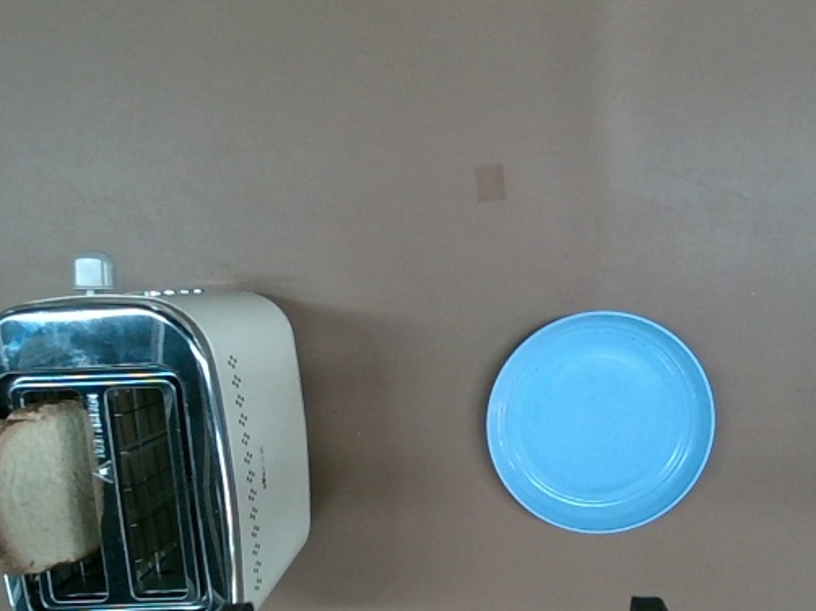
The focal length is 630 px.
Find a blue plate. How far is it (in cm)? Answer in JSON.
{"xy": [600, 416], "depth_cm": 56.2}
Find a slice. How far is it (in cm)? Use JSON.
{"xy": [33, 494], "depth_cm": 36.9}
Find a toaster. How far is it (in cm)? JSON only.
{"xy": [184, 377], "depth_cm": 38.0}
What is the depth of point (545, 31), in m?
0.52
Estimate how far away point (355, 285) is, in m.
0.55
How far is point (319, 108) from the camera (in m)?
0.53
